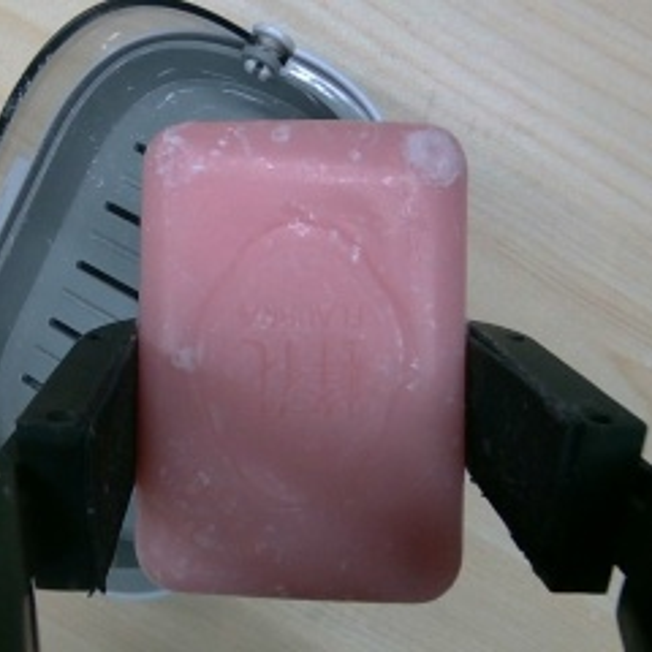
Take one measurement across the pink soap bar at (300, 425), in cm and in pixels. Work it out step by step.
True size ≈ 6.7 cm
Opposite edges: (298, 595), (305, 123)
Size in the image = √((305 − 298)² + (595 − 123)²) = 472 px
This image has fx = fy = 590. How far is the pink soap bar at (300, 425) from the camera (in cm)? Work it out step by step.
Depth = focal length × true size / size in the image = 590 × 6.7 / 472 = 8.4 cm
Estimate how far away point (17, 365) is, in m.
0.154
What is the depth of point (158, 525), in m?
0.085
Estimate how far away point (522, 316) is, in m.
0.180
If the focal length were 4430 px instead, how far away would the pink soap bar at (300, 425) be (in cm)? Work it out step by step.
Depth = focal length × true size / size in the image = 4430 × 6.7 / 472 = 62.9 cm
